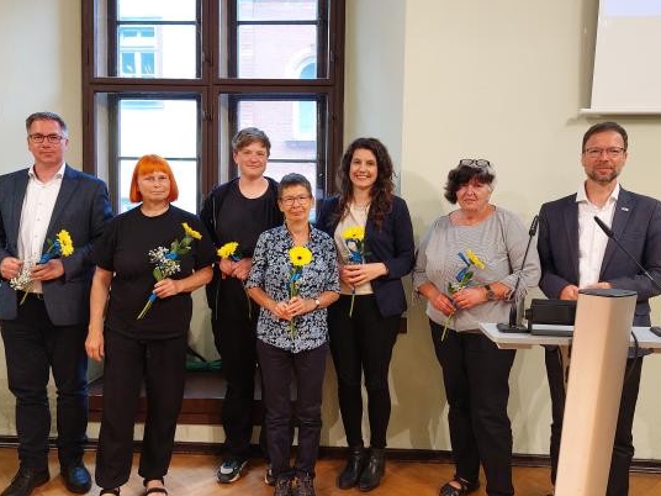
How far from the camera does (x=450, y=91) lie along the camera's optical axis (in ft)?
9.74

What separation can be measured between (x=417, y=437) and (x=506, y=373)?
34.9 inches

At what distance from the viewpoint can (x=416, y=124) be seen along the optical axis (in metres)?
2.99

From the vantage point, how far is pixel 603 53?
9.32 feet

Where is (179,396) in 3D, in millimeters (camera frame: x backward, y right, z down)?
(-2519, -667, 656)

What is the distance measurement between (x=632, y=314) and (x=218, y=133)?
3051 mm

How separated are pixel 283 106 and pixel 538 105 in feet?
5.66

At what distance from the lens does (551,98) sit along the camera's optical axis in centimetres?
294

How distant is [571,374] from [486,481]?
1.56m

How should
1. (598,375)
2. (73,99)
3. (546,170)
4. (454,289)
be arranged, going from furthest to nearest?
(73,99) → (546,170) → (454,289) → (598,375)

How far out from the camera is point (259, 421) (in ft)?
10.3

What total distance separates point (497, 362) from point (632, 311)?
1.18 metres

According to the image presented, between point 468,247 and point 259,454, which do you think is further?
point 259,454

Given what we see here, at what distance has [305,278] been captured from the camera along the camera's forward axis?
240 centimetres

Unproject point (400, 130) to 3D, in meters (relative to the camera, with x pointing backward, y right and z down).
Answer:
(-3.04, 0.37, -0.62)

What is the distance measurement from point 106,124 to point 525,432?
3.30 metres

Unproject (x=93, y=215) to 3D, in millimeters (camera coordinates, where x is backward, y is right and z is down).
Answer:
(-2646, -1108, -152)

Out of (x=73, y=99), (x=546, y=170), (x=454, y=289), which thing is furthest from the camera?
(x=73, y=99)

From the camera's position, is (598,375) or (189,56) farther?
(189,56)

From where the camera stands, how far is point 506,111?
9.72 feet

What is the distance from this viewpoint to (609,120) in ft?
9.61

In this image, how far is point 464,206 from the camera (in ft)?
8.06

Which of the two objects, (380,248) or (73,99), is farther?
(73,99)
